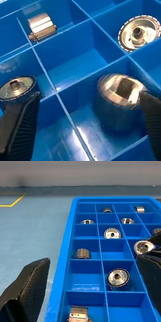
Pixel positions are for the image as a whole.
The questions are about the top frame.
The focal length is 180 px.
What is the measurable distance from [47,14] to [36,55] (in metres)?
0.061

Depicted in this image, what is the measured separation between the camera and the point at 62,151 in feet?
0.445

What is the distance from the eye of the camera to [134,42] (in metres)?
0.159

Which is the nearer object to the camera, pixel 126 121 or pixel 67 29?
pixel 126 121

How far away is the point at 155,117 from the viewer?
8.8 centimetres

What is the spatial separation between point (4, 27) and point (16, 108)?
12.2 cm

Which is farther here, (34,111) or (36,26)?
(36,26)

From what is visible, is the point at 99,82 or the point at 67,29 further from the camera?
the point at 67,29

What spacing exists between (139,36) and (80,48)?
0.054 m

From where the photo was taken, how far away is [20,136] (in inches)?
2.73

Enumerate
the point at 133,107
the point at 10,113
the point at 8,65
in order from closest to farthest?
1. the point at 10,113
2. the point at 133,107
3. the point at 8,65

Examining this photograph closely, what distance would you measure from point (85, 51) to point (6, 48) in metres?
0.082

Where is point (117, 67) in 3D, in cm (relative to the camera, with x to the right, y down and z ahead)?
(2.6, -1.0, 13.6)

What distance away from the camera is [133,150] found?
0.105m

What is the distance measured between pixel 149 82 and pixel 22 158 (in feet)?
0.293

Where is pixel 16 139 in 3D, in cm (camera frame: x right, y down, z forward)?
(-2.3, 2.1, 6.6)

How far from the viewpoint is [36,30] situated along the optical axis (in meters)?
0.167

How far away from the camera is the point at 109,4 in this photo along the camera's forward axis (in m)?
0.213

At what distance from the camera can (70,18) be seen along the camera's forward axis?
20.1 centimetres

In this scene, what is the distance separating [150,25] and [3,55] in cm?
14.7

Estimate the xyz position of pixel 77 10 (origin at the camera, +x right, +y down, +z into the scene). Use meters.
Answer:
(-0.004, -0.069, 0.180)

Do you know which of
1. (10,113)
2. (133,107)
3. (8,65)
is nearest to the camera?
(10,113)

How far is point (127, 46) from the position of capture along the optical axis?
16.1cm
